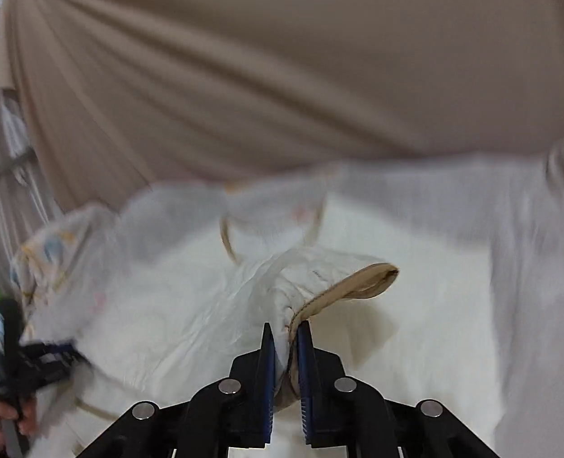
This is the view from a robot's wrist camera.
Give the depth of the cream quilted jacket @ (177, 320) relative to the camera. A rough figure will do.
It's roughly 0.33 m from the lens.
Give the depth of the spot at pixel (498, 381) relative to the camera. A rough figure will do.
It's roughly 0.16 m from the lens.
Give the depth of the spot at pixel (432, 218) relative to the camera. A rough figure will do.
It's roughly 0.33 m from the lens.
Give the depth of the spot at pixel (195, 96) relative to the camera. A rough figure will do.
It's roughly 0.48 m from the lens.
Give the depth of the spot at pixel (313, 165) relative to the camera. A rough figure will do.
It's roughly 0.54 m from the lens.
Give the depth of the spot at pixel (208, 197) relative to the camera. A rough figure will do.
It's roughly 0.59 m from the lens.
quick check: the spot at pixel (247, 34) or the spot at pixel (122, 178) closer to cam?
Should be the spot at pixel (247, 34).
